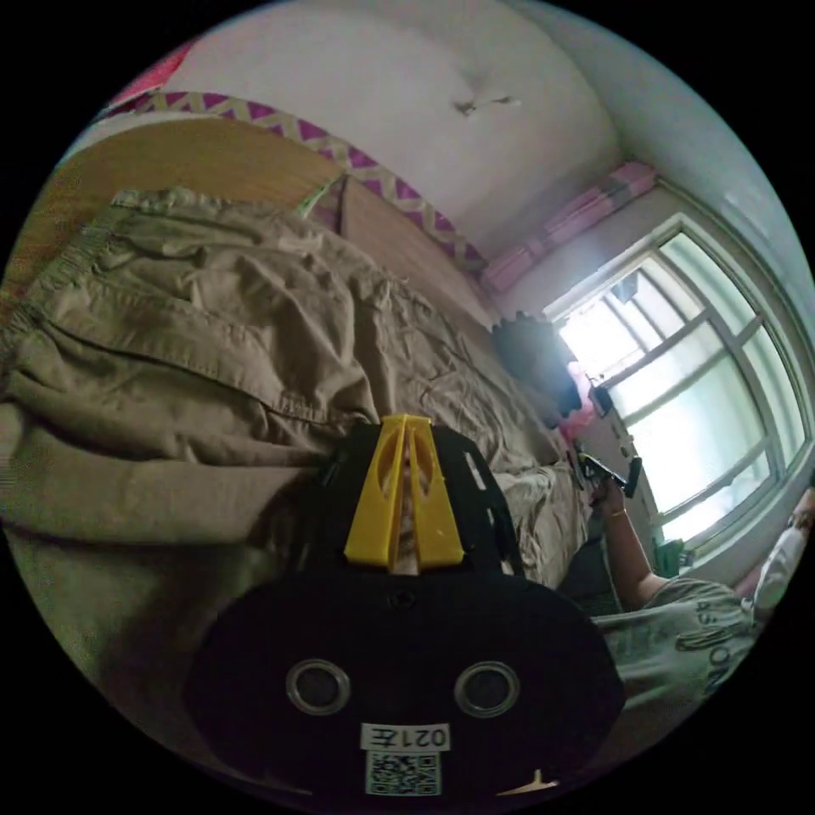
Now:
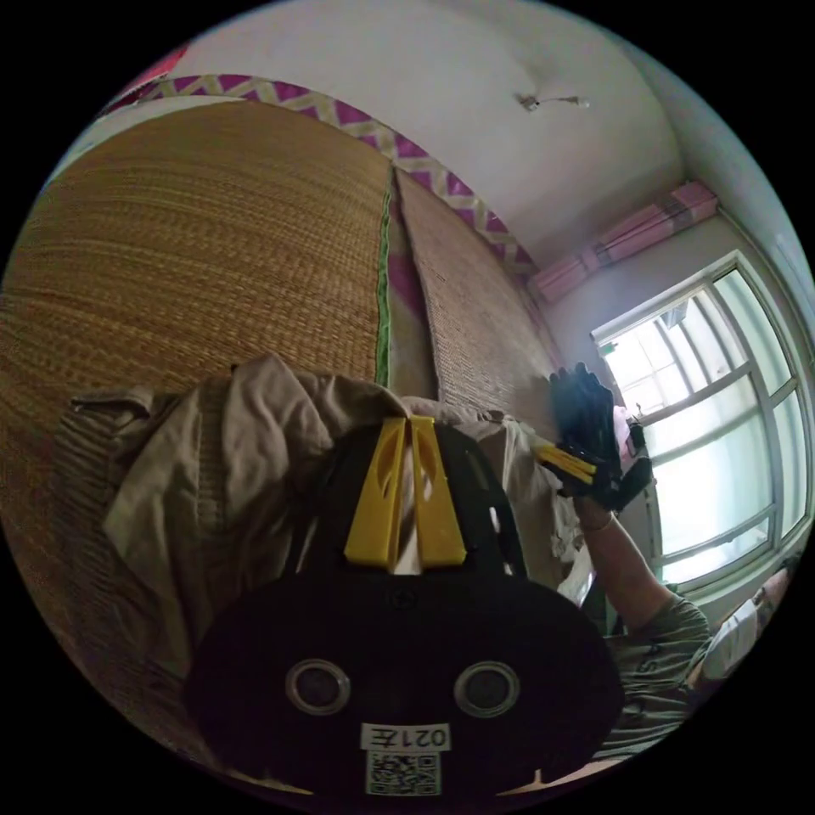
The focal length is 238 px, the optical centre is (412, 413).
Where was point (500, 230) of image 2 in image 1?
[448, 229]
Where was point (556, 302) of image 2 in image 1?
[506, 291]
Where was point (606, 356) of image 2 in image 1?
[560, 331]
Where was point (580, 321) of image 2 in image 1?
[531, 303]
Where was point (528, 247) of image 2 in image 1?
[476, 243]
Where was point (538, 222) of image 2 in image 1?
[483, 219]
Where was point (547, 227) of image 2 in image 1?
[491, 222]
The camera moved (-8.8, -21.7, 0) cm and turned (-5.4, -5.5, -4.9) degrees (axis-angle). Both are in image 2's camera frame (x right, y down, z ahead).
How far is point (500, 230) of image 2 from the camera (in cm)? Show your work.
Match in image 1: (448, 229)
Lens distortion: too large to triangulate
Estimated depth ~ 131.2 cm
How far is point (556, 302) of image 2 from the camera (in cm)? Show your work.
Match in image 1: (506, 291)
Lens distortion: too large to triangulate
Estimated depth ~ 149.3 cm
